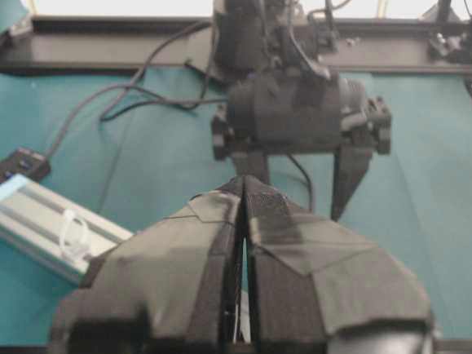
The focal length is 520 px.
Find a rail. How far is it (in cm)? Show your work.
Position in the image: (33, 219)
Opposite edges: (38, 261), (70, 201)
Size in the image = √((70 - 38)² + (261 - 201)²) = 68 px
Real size ≈ 6.7 cm
Depth = focal length · real size / size in the image = 520 · 6.7 / 68 = 51.2 cm
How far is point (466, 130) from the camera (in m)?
0.674
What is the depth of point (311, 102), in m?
0.405
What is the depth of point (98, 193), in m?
0.573
